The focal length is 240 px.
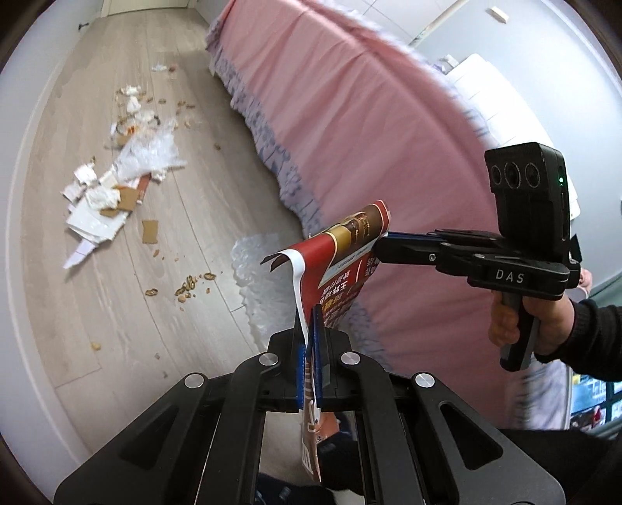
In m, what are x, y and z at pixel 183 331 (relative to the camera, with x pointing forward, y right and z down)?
(0.434, -0.264, 0.166)

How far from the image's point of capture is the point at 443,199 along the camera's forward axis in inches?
13.76

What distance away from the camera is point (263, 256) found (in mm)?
592

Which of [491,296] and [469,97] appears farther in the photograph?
[469,97]

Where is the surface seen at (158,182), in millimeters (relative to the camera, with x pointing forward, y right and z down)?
(517, -395, -183)

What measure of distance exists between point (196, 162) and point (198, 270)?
32.0 centimetres

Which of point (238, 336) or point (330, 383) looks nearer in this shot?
point (330, 383)

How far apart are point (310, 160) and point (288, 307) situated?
0.357m

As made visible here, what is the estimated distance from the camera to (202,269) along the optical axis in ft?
1.662

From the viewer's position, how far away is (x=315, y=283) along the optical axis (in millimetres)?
113

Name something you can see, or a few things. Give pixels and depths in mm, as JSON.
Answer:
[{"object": "pink cover", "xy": [369, 117], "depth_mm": 391}]

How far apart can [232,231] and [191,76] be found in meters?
0.773

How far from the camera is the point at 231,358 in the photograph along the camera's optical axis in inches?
18.25

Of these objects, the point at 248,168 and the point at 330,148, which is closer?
the point at 330,148

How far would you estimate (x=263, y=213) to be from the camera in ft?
2.119

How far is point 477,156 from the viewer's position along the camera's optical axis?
28.5 centimetres

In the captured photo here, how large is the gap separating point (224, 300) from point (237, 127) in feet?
1.915

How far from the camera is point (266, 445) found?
409mm
